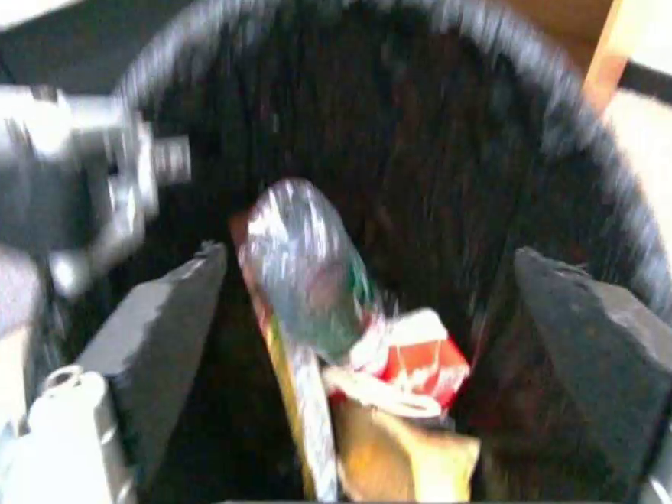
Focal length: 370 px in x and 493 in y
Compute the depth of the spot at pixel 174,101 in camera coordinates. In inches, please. The estimated depth of the spot at pixel 174,101 from the camera is 7.3 inches.
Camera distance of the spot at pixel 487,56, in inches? The estimated depth of the spot at pixel 487,56 from the camera is 7.7 inches.
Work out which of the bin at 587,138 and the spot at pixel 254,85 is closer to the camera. Comparing how far the bin at 587,138 and the spot at pixel 254,85 are from the camera, the nearer is the bin at 587,138.
